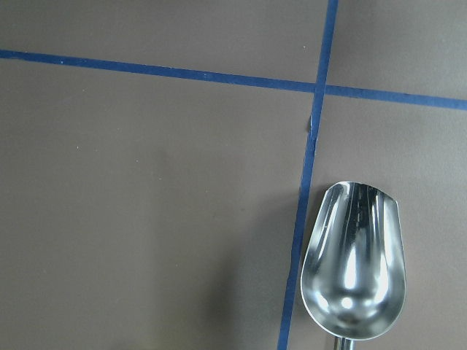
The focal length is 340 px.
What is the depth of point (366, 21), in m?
0.34
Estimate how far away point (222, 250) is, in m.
0.37
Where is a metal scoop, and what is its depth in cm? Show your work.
Location: (352, 281)
Opposite edges: (303, 265), (403, 265)
Size in pixels = 403 - 303 = 100 px
Real size ≈ 9.6 cm
Depth = focal length * real size / size in pixels = 340 * 9.6 / 100 = 32.6 cm
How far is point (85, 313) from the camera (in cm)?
38.7
